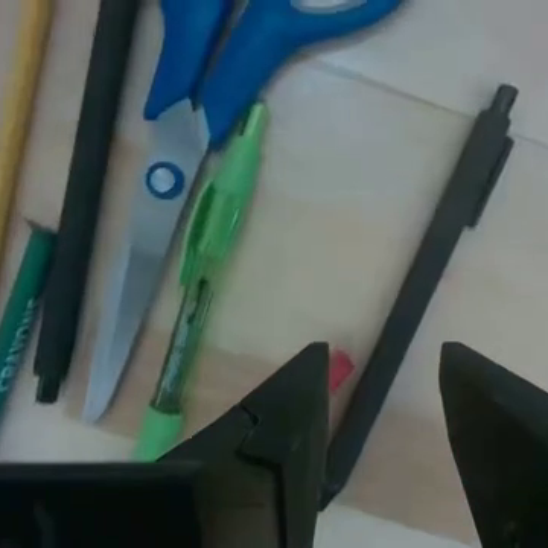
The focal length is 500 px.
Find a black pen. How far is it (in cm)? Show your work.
Pixel: (422, 282)
Edge pixels: (325, 507), (513, 87)
Size in the image = sqrt((513 - 325)^2 + (507 - 87)^2) = 460 px
Physical size ≈ 14.7 cm
Distance from the camera = focal length * physical size / size in the image = 500 * 14.7 / 460 = 16.0 cm
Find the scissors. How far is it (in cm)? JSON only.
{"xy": [209, 92], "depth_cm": 14.2}
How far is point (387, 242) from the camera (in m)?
0.157
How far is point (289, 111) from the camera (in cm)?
15.1
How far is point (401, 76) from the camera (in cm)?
15.1
